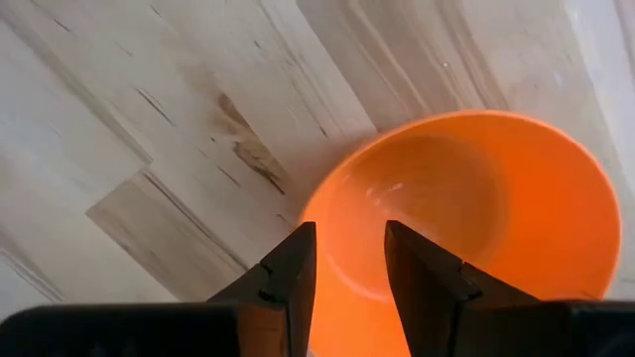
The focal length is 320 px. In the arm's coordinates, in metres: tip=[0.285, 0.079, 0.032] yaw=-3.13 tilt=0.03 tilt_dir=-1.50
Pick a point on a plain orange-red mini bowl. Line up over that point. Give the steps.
Plain orange-red mini bowl: at (479, 175)
Spot straight below the gripper: (346, 189)
Error right in the picture: about 0.063 m
Error up in the picture: about 0.006 m
Picture right, in the arm's axes = (cos(yaw), sin(yaw)) = (cos(-3.13), sin(-3.13)) = (-1.000, -0.012)
Picture up, in the arm's axes = (-sin(yaw), cos(yaw)) = (0.012, -1.000)
Move = error right * picture right + error up * picture up = 0.063 * (-1.000, -0.012) + 0.006 * (0.012, -1.000) = (-0.063, -0.007) m
Target = tip + move = (0.285, 0.079) + (-0.063, -0.007) = (0.222, 0.072) m
Distance to move = sqrt((-0.063)^2 + (-0.007)^2) = 0.063 m
Already lined up (within 0.02 m)? 0.063 >= 0.02, so no
